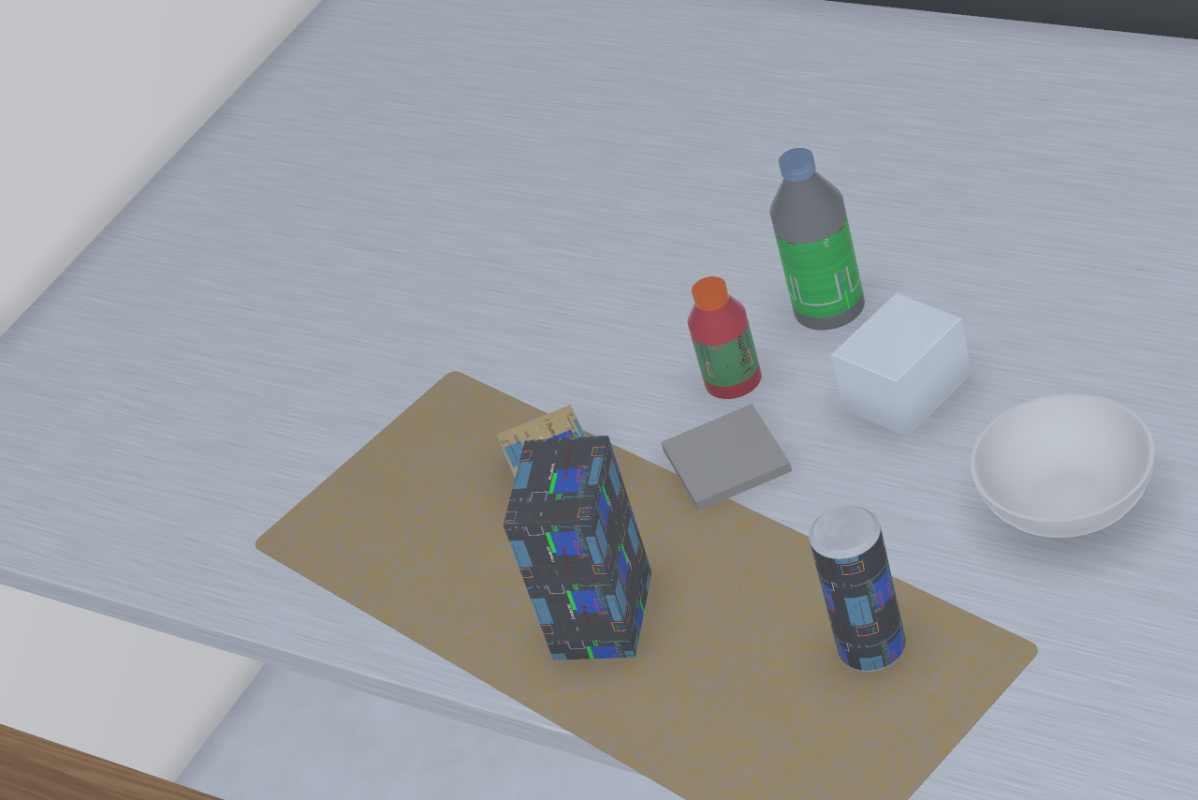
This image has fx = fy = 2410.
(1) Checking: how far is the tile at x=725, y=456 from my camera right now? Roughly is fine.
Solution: Looks like 2.0 m.
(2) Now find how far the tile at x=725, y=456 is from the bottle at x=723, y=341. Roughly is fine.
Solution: It's about 0.1 m.
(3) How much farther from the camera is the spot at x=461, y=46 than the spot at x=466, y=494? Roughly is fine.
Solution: Roughly 0.5 m.
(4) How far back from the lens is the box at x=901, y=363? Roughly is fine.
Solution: Around 2.0 m.
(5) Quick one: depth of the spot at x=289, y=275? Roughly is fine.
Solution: Estimated at 2.4 m.
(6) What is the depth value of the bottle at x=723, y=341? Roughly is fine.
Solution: Somewhere near 2.1 m.
